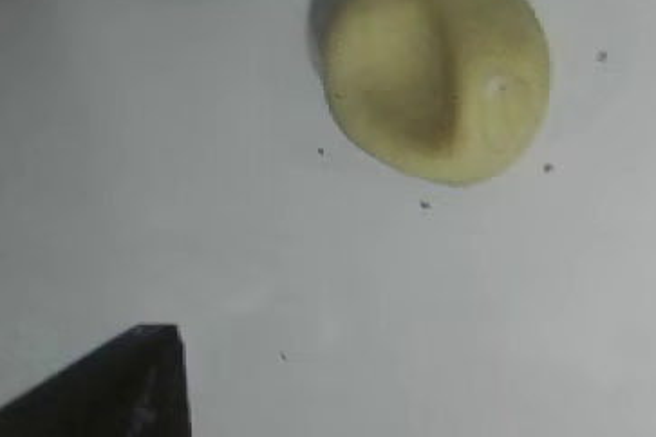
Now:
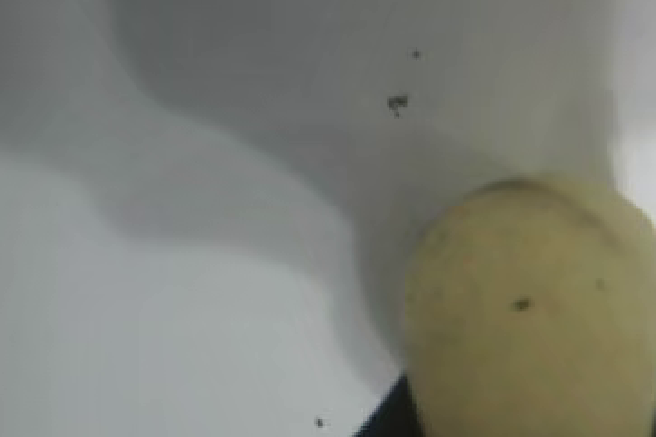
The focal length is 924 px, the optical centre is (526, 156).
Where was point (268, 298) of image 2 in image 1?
[315, 92]
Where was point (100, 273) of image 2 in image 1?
[225, 81]
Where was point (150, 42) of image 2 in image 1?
out of view
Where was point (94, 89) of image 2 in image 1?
out of view
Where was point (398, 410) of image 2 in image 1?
on the gripper
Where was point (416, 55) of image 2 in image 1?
out of view
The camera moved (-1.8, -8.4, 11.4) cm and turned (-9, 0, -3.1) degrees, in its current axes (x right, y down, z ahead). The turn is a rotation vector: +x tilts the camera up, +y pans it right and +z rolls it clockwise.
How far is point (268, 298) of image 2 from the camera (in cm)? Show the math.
In image 1: (315, 92)
Lens distortion: small
With the camera's turn undone = (315, 92) rotated by (9, 0, 3.1) degrees = (318, -68)
Parallax in y = -68 - 298 = -366 px
Pixels from centre = -68 - 156 = -224 px
Depth = (focal length × move down - pixels from centre × move ahead) / parallax = (924 × (-8.4) - (-224) × 11.4) / (-366) = (-7761.6 - (-2553.6)) / (-366) = -5208 / (-366) = 14.2 cm
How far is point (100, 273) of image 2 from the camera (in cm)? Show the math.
In image 1: (225, 81)
Lens distortion: small
With the camera's turn undone = (225, 81) rotated by (9, 0, 3.1) degrees = (225, -85)
Parallax in y = -85 - 273 = -358 px
Pixels from centre = -85 - 156 = -241 px
Depth = (focal length × move down - pixels from centre × move ahead) / parallax = (924 × (-8.4) - (-241) × 11.4) / (-358) = (-7761.6 - (-2747.4)) / (-358) = -5014.2 / (-358) = 14.0 cm
